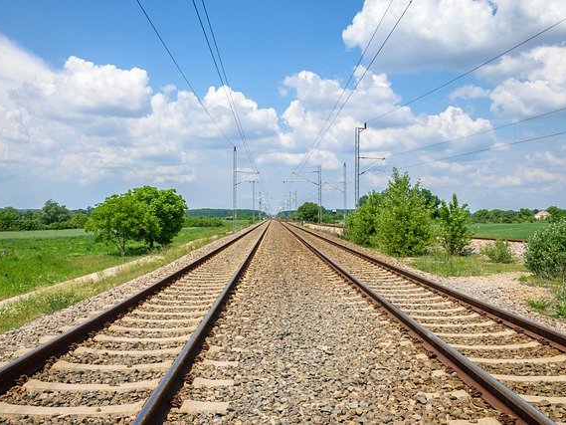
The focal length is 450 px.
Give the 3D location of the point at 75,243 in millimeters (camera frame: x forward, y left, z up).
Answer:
(59770, 27739, -4132)

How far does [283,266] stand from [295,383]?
11228 millimetres

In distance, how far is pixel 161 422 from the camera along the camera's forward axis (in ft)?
12.5

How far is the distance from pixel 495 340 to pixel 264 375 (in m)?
3.56

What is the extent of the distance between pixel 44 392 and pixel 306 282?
327 inches

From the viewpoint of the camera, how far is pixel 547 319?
812 cm

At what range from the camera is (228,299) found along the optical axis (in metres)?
9.38

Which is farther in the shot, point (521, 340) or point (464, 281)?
point (464, 281)

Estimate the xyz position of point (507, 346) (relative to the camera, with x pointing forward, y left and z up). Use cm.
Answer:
(615, -302, -181)

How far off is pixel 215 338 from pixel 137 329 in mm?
1424

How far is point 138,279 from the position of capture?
13854mm

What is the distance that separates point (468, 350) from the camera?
236 inches

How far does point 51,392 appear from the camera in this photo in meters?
4.47

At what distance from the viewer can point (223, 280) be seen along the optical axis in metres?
12.5

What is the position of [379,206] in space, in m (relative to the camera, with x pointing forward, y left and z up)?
(28.10, -5.96, 0.36)

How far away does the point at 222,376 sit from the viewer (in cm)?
497

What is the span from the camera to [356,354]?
5829 millimetres

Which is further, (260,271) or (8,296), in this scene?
(8,296)

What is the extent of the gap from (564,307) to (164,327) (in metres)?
7.37

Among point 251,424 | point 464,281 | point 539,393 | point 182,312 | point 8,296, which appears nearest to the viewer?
point 251,424

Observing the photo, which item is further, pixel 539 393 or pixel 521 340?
pixel 521 340

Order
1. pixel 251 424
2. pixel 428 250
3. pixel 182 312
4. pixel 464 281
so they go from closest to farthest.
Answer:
pixel 251 424 → pixel 182 312 → pixel 464 281 → pixel 428 250

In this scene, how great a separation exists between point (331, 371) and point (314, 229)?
187 feet
